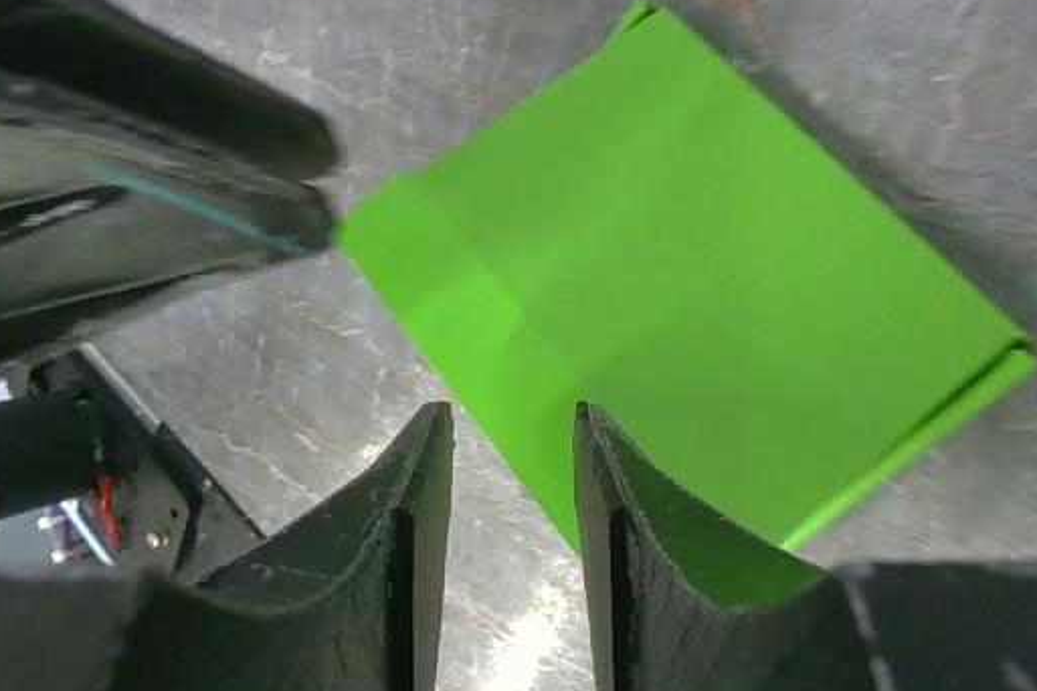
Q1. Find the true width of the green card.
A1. approx. 102 mm

